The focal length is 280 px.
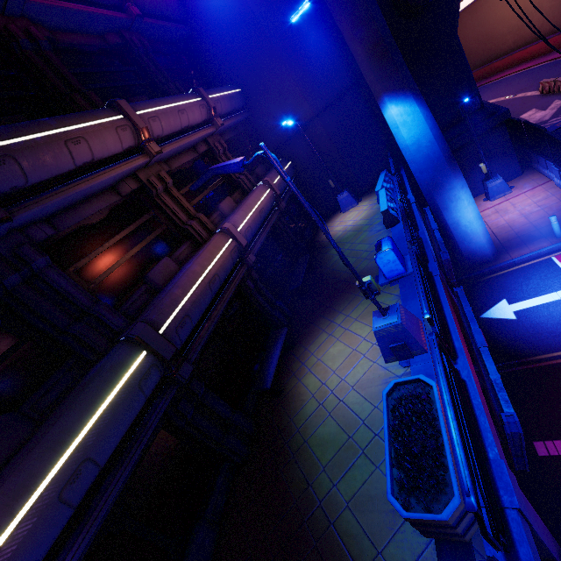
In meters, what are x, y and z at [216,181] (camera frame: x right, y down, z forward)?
(-2.89, -4.52, 12.74)

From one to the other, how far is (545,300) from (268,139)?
51.0 ft

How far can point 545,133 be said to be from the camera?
12.8 metres

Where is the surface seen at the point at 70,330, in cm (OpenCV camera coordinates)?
(-434, 102, 579)

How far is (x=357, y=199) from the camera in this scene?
1694 centimetres

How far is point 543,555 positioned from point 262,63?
19.7m

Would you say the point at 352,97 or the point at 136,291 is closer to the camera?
the point at 136,291

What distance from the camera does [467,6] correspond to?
3062 cm

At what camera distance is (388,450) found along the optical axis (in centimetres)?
478

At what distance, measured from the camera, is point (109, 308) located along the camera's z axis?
6.54 meters

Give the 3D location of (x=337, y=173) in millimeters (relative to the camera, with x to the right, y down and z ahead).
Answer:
(3486, -6567, 17297)

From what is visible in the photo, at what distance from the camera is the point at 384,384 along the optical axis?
6.74 meters

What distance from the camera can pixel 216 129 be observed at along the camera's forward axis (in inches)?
498

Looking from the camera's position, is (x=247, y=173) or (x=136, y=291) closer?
(x=136, y=291)

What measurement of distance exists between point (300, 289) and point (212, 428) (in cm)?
741

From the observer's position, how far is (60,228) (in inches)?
265

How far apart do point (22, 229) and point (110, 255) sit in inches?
74.0

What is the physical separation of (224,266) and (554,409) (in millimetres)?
10466

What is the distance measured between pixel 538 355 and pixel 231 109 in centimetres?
1661

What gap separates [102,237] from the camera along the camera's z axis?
7.59 meters

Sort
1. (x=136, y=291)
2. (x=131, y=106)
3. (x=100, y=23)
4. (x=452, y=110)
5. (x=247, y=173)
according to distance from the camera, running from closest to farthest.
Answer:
(x=136, y=291) < (x=131, y=106) < (x=100, y=23) < (x=247, y=173) < (x=452, y=110)

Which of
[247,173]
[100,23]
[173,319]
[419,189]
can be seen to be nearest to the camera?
[173,319]

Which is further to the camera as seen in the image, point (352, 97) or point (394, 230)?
point (352, 97)
